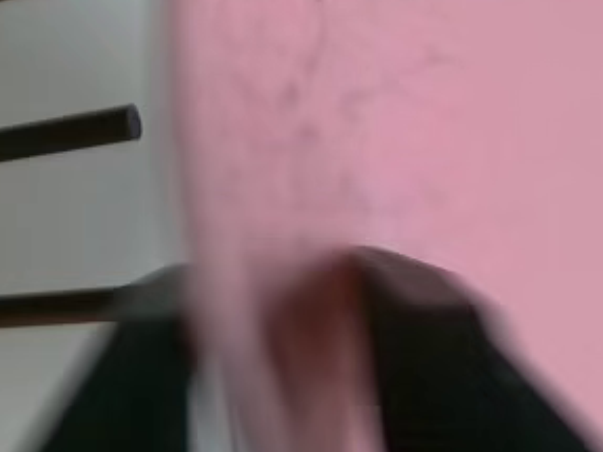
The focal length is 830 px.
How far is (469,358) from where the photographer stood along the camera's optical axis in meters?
0.08

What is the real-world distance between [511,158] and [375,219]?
1.14 inches

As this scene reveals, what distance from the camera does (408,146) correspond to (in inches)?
4.43

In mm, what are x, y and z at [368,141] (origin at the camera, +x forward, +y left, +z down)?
(107, -8, -11)

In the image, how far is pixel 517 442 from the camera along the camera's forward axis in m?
0.07

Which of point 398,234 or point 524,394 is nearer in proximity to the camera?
point 524,394

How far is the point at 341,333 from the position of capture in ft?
0.31

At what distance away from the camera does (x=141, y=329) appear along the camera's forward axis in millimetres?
76

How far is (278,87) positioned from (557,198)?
53 millimetres

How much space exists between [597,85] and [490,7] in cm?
2.4

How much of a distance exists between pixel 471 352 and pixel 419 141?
0.04 metres

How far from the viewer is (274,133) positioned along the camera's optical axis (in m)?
0.09

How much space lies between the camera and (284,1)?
98 mm

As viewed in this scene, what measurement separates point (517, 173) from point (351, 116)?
1.28 inches

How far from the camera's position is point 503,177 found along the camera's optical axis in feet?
0.40

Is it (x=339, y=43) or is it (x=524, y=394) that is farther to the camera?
(x=339, y=43)

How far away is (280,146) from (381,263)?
0.02 m

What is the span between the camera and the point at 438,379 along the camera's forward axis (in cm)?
7.5

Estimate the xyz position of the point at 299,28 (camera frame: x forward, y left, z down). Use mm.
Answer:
(99, 0, -23)

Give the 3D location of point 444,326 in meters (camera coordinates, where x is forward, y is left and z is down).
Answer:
(0.079, -0.013, 0.009)
